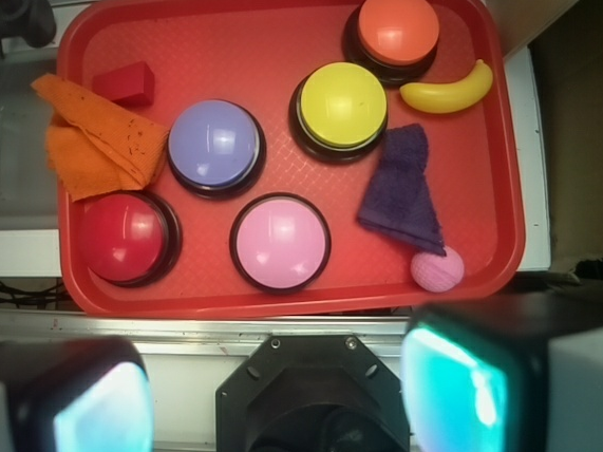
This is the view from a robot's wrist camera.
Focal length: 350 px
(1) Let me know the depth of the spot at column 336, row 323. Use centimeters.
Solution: Around 29.2 cm.
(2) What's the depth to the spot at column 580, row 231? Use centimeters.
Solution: Around 30.4 cm.
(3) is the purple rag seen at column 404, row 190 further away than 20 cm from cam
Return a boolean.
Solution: True
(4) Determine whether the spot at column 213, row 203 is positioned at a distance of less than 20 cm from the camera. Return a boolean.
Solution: False
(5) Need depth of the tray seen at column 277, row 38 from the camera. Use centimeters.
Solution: Around 32.6 cm.
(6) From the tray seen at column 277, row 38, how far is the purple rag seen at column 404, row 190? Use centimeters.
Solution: Around 18.6 cm.
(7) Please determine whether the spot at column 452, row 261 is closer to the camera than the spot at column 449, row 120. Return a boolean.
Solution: True
